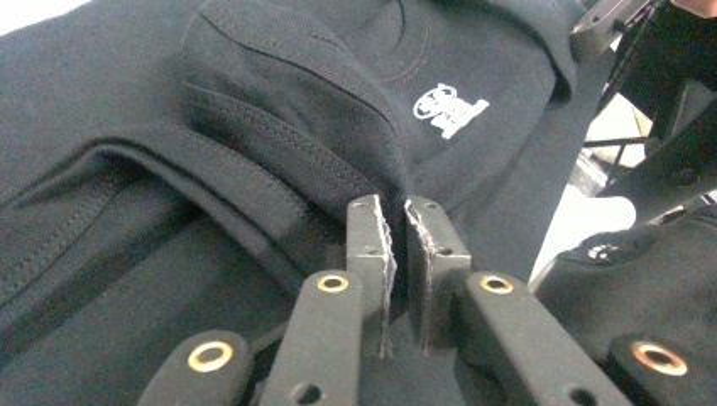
**Who's farther from the camera here, the dark fabric at 279,142 or point 587,120?**
Point 587,120 is the farther one.

**Say the depth of point 46,303.**
4.1 inches.

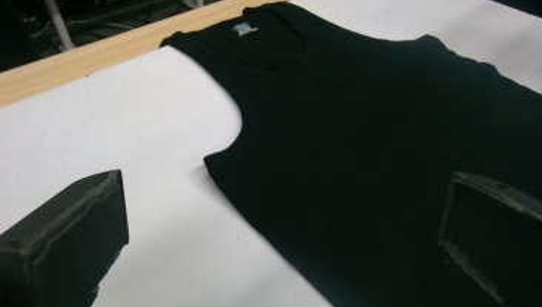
**Who's farther from the camera here, point 110,273 or point 108,22?**
Point 108,22 is the farther one.

**Say the depth of the armhole curve at 240,143.**
11.3 inches.

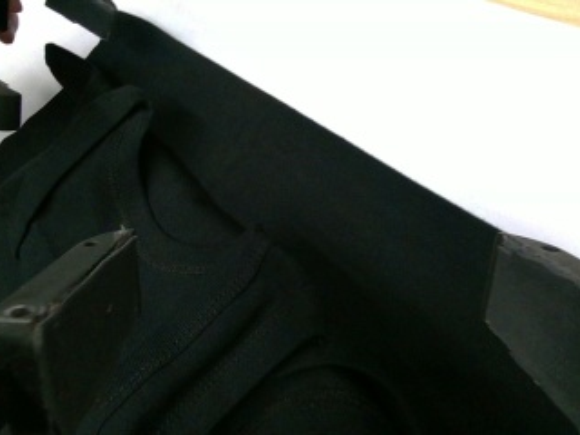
**Who's farther from the camera here, point 379,390 or the stitched neckline at 187,267?**
The stitched neckline at 187,267 is the farther one.

**Say the depth of point 89,82.**
10.8 inches.

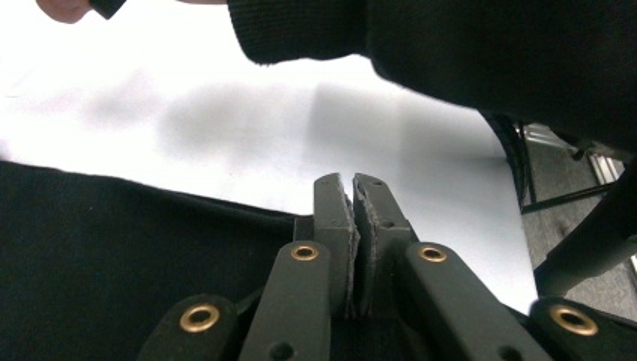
**Who's farther from the camera here, the black cloth at 113,254 or point 328,233?**
The black cloth at 113,254 is the farther one.

**Say the depth of point 472,113.**
9.3 inches.

